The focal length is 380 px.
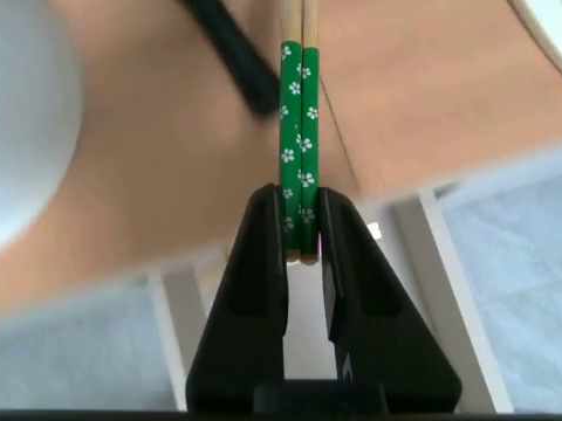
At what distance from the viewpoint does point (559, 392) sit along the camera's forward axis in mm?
890

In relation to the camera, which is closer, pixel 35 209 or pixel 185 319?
pixel 35 209

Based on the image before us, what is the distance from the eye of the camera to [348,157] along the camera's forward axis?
19.9 cm

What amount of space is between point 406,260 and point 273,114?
1.508 feet

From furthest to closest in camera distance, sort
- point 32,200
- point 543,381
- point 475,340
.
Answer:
point 543,381, point 475,340, point 32,200

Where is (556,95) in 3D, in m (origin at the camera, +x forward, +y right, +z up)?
(0.194, 0.137, 0.058)

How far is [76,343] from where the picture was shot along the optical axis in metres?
0.99

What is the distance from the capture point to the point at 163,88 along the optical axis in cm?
21.3

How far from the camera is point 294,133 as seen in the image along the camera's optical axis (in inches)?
5.40

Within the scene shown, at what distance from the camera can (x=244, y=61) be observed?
0.20 meters

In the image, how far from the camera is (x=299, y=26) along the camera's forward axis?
0.15 m

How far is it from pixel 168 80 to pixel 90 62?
4.8cm

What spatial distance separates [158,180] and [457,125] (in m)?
0.16

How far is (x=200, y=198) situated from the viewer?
202mm

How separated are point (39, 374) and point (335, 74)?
1.14 metres

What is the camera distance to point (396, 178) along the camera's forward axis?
0.647 feet

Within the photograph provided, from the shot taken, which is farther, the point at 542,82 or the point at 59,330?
the point at 59,330

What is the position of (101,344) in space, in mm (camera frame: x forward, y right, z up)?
(982, -467, -348)

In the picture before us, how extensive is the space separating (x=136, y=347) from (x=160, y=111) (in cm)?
91.5

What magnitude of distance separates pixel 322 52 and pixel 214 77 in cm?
6.1

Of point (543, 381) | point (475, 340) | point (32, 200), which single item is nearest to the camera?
point (32, 200)

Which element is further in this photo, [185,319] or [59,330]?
[59,330]

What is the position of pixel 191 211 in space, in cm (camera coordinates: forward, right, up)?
(20.1, -4.7, 0.0)
